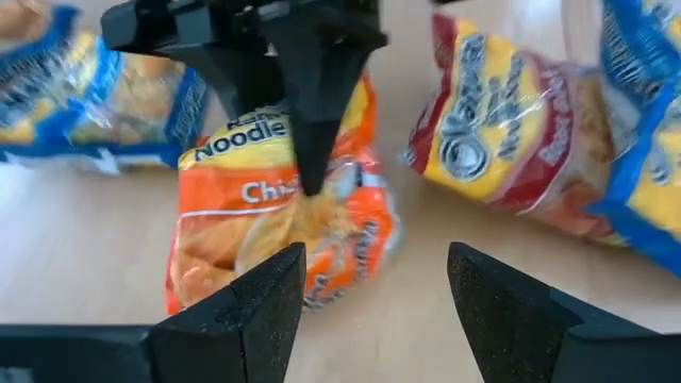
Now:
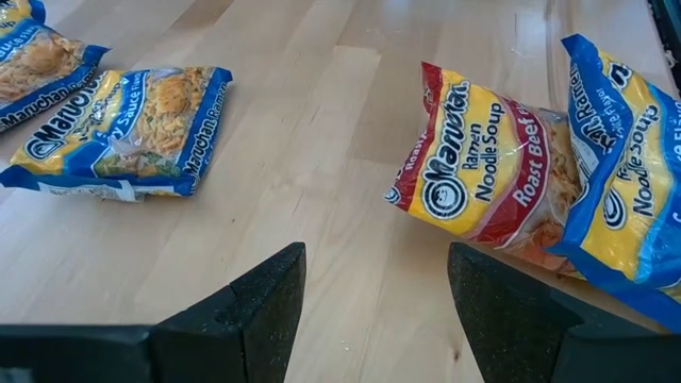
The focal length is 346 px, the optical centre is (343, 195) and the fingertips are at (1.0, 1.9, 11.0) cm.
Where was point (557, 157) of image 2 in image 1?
[584, 113]
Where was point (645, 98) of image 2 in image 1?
out of view
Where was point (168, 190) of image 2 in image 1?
[154, 161]
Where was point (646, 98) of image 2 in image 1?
out of view
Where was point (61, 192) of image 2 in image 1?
[32, 163]
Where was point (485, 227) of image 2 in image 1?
[510, 188]
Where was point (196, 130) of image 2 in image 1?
[182, 94]
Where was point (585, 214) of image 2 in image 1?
[630, 169]
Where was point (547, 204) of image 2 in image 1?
[576, 163]
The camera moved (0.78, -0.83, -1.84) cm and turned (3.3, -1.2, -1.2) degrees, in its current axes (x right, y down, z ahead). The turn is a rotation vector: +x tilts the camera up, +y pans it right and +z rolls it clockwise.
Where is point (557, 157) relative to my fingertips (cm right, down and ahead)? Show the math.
In image 1: (584, 113)
Lens distortion: small
Without the rotation = (584, 113) rotated by (-3.3, 1.2, 1.2) degrees = (594, 138)
Disparity in x = 594 - 557 = 37 px
Pixels from centre = 594 - 343 = 251 px
Depth = (focal length * move right - pixels from centre * move ahead) / disparity = (346 * 0.78 - 251 * (-1.84)) / 37 = (269.88 - (-461.84)) / 37 = 731.72 / 37 = 19.8 cm
Right of the camera = (x - centre x) * depth / focal length = (557 - 343) * 19.8 / 346 = 12.2 cm
Down from the camera = (y - centre y) * depth / focal length = (157 - 195) * 19.8 / 346 = -2.2 cm
Offset = (right, down, depth) - fingertips = (12.2, -2.2, 19.8) - (1.0, 1.9, 11.0) = (11.2, -4.1, 8.8) cm
Would the fingertips close on that exact spot? no
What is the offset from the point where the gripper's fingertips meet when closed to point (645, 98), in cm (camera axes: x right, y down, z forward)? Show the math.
In image 1: out of view, so can't triangulate
Depth by eye ~ 18.2 cm
Right of the camera ~ 16.1 cm
Down from the camera ~ -5.2 cm
Offset = (right, down, depth) - fingertips = (16.1, -5.2, 18.2) - (1.0, 1.9, 11.0) = (15.1, -7.1, 7.2) cm
Would the fingertips close on that exact spot? no
